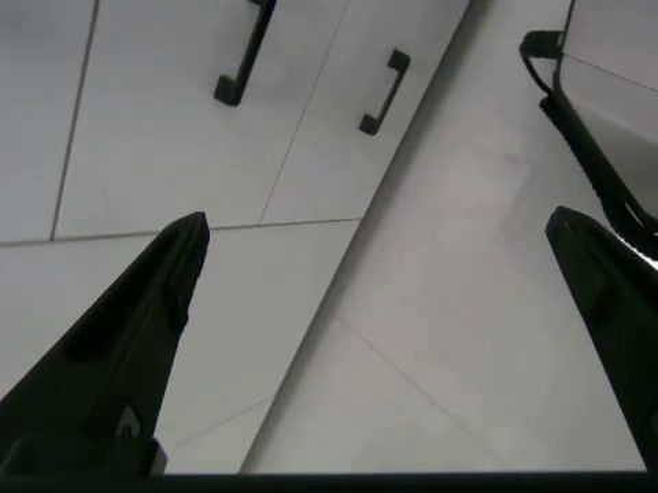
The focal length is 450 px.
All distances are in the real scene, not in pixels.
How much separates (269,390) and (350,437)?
25.0 centimetres

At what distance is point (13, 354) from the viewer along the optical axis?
387mm

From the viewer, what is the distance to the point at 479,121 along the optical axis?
67.9 centimetres

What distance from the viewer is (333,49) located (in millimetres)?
428

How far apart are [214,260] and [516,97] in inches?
19.06

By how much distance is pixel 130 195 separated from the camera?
37.6cm

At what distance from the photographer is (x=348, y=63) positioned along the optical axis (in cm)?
44.9

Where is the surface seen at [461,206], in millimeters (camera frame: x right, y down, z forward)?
(211, -63, 706)

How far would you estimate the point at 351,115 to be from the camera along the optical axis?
49.4 centimetres

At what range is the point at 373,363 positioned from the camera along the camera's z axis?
2.727 feet

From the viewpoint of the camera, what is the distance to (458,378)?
0.734 meters

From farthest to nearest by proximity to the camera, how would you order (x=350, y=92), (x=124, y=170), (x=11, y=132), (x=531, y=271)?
1. (x=531, y=271)
2. (x=350, y=92)
3. (x=124, y=170)
4. (x=11, y=132)

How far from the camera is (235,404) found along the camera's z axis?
0.680 meters

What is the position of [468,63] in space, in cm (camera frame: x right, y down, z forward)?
(18.2, -23.7, 58.1)

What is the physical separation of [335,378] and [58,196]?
0.655 m

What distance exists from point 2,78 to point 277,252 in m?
0.313

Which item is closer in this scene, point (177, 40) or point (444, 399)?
point (177, 40)

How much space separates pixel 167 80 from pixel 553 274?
54.9cm

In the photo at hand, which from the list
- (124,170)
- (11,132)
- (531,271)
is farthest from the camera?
(531,271)

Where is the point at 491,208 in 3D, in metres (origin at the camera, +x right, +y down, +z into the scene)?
(0.249, -0.057, 0.678)

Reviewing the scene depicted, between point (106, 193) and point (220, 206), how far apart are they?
10.7 cm

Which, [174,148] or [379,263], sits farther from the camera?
[379,263]

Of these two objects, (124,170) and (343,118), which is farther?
(343,118)
